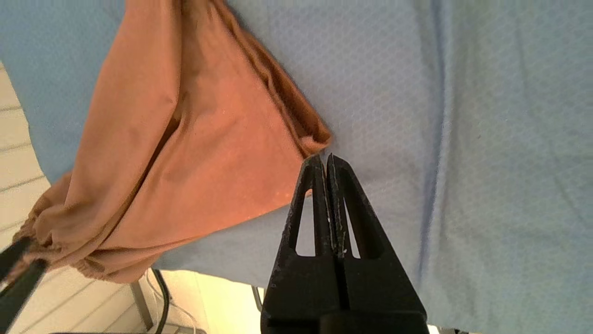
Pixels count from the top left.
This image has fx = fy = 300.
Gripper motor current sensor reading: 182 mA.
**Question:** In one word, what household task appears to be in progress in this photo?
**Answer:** Folding

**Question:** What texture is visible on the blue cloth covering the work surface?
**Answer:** The blue cloth has a fine, repeating dimpled texture.

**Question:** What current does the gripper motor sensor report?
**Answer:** The gripper motor current sensor reports 182 mA.

**Question:** From the camera, how far is the spot near (x=186, y=153) in centimetres?
**Answer:** 32.5 centimeters

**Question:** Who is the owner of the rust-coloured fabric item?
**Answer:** The photo cannot tell.

